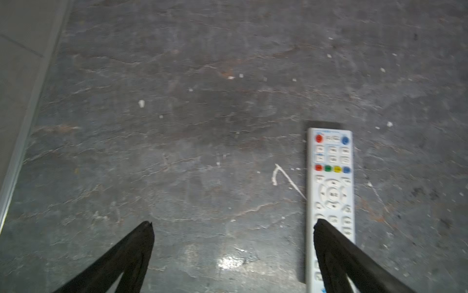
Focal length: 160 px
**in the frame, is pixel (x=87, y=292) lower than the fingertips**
yes

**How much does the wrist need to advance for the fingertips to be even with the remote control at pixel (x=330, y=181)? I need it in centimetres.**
roughly 8.7 centimetres

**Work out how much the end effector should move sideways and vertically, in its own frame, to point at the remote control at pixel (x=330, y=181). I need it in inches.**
right by 4.5 inches / down by 1.6 inches

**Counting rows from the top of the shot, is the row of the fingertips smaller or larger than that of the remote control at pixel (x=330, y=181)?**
larger

